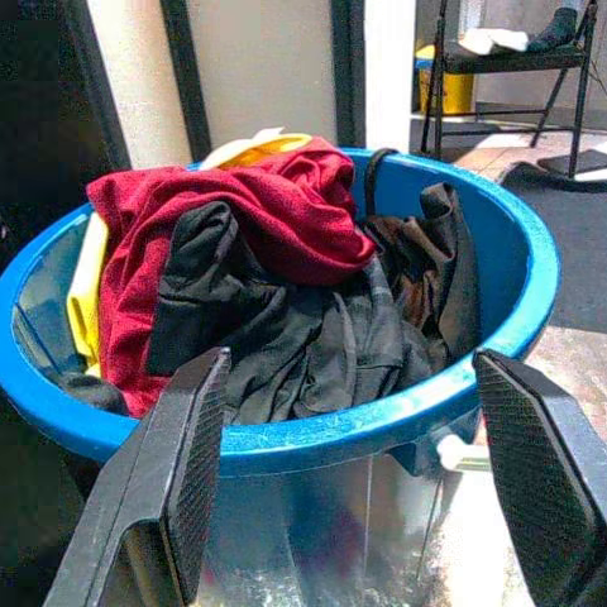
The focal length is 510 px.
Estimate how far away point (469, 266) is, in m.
0.343
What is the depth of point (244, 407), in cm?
32.5
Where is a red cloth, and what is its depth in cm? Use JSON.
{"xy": [291, 202], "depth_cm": 31.8}
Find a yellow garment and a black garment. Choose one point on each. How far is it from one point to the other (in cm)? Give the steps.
Yellow garment: pixel (82, 294), depth ≈ 32.5 cm
Black garment: pixel (316, 350), depth ≈ 35.3 cm
Offset in the image plane ≈ 15.4 cm
Depth offset = 35.3 - 32.5 = 2.8 cm
Straight-line distance = √(offset in the image plane² + depth offset²) = √(15.4² + 2.8²) = 15.7 cm
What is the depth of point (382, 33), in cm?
102.2
